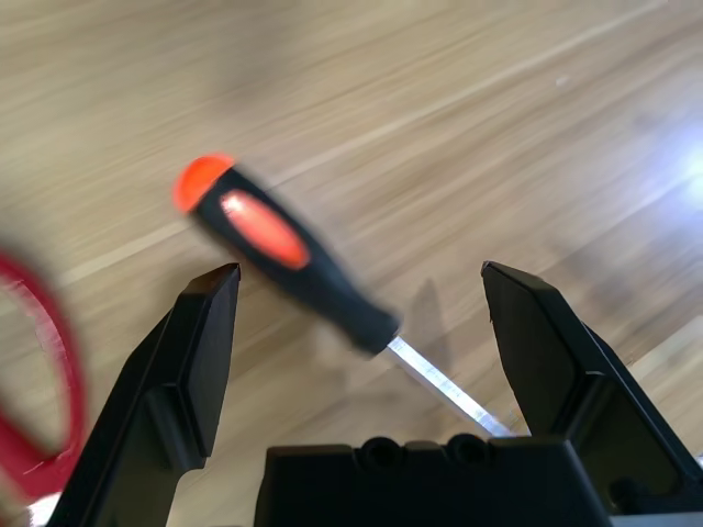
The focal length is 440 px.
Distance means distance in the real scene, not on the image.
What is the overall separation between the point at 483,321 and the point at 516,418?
0.133 ft

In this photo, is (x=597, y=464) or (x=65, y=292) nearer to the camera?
(x=597, y=464)

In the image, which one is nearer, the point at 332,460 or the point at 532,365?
the point at 332,460

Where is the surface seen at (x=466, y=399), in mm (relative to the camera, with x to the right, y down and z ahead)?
(44, 51, 167)

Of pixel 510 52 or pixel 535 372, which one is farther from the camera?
pixel 510 52

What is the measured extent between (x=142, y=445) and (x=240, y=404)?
0.08 m

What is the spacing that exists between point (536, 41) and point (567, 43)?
0.050 ft

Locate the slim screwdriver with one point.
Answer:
(279,258)

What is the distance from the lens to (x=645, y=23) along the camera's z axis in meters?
0.20

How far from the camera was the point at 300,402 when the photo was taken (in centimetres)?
15.4

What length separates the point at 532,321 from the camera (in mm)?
103

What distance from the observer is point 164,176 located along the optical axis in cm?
15.5

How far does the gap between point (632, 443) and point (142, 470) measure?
84mm

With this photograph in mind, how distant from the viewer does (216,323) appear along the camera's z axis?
0.11m

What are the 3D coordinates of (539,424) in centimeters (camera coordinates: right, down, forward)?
(4.2, 3.5, 9.6)

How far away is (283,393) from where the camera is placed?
0.501 ft

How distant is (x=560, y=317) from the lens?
0.10m

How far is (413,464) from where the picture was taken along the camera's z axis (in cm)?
6.0
